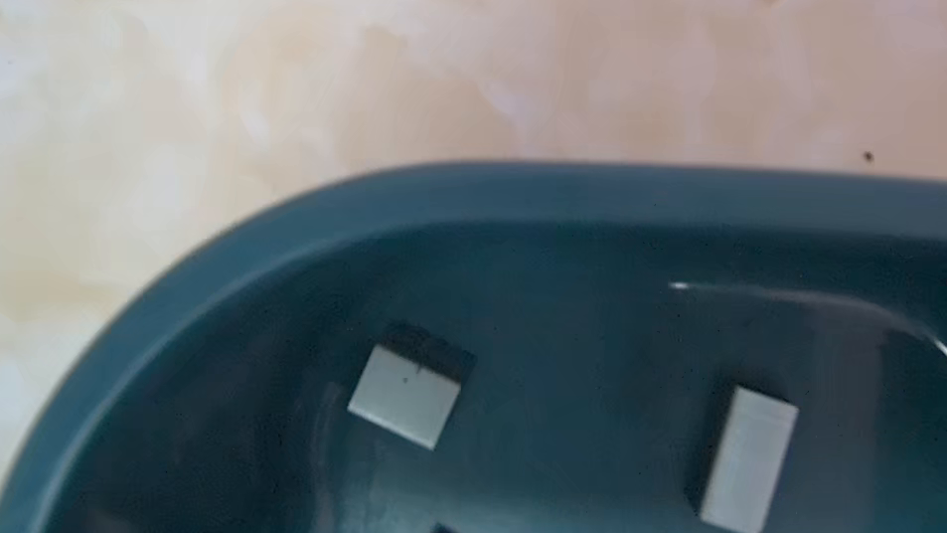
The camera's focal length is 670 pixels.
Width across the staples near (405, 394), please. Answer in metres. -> That'd be about 0.018 metres.
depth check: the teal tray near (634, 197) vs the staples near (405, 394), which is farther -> The staples sits farther back.
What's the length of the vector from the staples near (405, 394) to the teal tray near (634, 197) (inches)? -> Around 3.0 inches, point to point.
